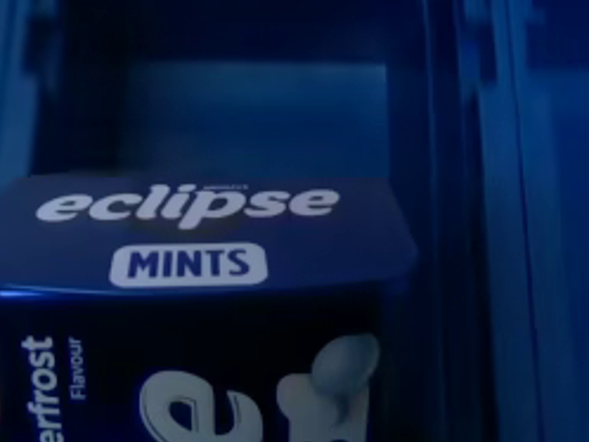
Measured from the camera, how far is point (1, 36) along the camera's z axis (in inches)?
5.86

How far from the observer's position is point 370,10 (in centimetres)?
20.0

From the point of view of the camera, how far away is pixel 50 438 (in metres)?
0.061

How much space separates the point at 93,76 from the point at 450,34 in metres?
0.088

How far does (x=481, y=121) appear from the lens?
0.151 metres

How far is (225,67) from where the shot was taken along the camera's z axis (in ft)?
0.752

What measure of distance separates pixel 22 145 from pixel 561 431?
0.108 metres

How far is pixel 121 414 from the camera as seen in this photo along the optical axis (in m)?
0.061

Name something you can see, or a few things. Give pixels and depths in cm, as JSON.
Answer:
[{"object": "dark blue mint tin", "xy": [197, 362], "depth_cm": 5.9}]

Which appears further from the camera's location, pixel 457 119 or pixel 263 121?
pixel 263 121

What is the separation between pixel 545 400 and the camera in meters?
0.139

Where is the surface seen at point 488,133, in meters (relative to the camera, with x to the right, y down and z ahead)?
(0.036, -0.017, 0.150)

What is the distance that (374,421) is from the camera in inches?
2.49

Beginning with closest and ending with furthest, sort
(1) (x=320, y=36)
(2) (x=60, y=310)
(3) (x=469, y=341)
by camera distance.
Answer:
(2) (x=60, y=310) < (3) (x=469, y=341) < (1) (x=320, y=36)

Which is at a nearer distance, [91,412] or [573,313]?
[91,412]

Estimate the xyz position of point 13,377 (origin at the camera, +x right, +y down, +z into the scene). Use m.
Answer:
(-0.022, 0.012, 0.059)

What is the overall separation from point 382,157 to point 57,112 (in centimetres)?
9.9
